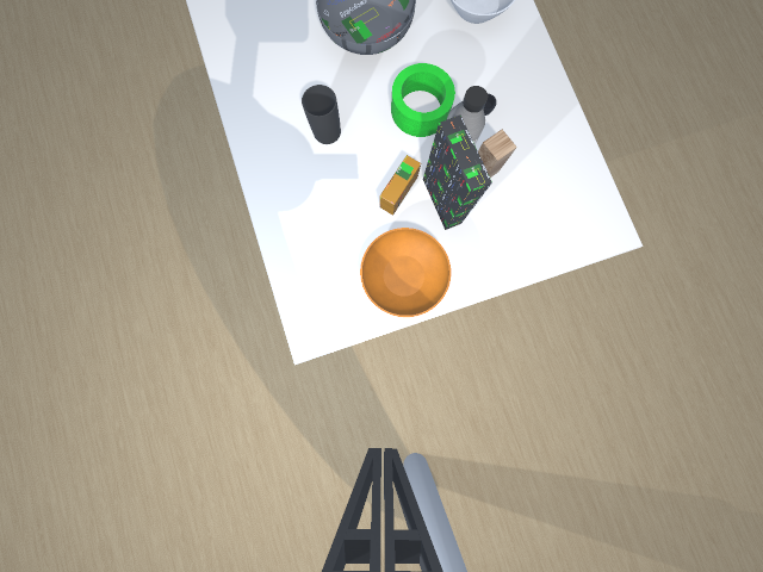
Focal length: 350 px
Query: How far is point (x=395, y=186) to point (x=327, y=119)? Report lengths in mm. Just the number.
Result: 151
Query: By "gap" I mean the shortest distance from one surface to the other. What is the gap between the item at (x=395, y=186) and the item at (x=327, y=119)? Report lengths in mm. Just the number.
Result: 130
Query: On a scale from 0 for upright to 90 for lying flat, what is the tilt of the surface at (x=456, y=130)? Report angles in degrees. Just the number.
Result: 90
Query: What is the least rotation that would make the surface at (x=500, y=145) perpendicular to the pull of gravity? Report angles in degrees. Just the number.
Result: 0
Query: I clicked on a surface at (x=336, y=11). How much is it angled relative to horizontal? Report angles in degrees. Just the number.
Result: 34
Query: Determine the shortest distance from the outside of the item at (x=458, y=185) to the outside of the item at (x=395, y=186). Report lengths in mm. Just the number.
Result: 9
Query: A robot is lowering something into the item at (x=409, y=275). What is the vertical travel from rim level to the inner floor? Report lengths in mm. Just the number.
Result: 39
